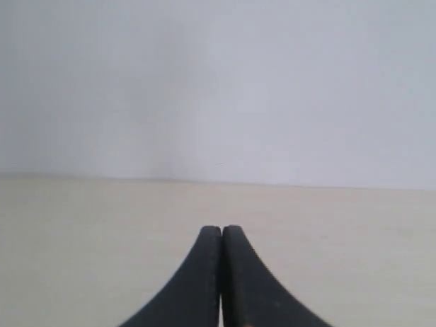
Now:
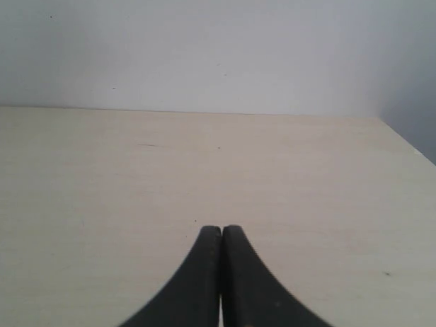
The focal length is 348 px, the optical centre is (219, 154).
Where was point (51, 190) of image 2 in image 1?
hidden
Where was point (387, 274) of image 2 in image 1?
out of view
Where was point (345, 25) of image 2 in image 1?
out of view
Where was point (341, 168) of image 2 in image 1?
out of view
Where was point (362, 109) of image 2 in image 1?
out of view
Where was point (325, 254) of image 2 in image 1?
out of view
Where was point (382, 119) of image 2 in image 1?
out of view
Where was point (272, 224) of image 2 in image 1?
out of view
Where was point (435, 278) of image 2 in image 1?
out of view
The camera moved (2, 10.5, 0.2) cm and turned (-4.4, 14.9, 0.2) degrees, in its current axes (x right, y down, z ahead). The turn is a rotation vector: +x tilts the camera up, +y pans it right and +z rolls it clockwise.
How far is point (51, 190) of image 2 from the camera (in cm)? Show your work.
Match in image 1: hidden, so can't triangulate
Depth ≈ 45.1 cm
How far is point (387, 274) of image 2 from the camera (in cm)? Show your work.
Match in image 1: out of view, so can't triangulate
Depth ≈ 38.0 cm
